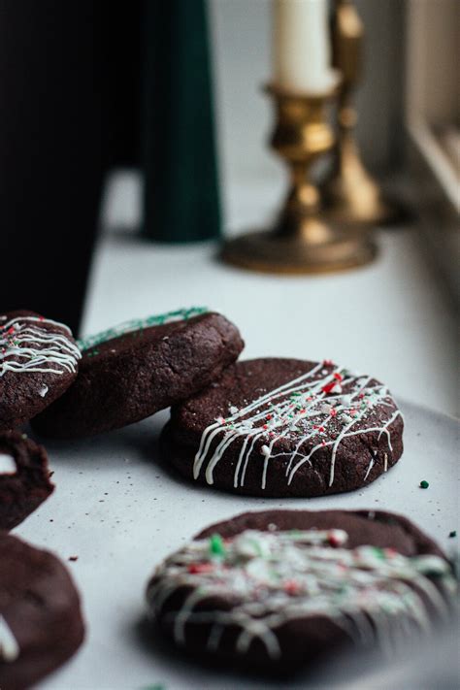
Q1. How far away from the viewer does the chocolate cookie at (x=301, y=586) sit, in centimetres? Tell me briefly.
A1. The range from the camera to the chocolate cookie at (x=301, y=586) is 38.4 centimetres.

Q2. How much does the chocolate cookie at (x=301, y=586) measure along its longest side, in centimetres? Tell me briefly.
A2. In real life, the chocolate cookie at (x=301, y=586) is about 8.3 centimetres long.

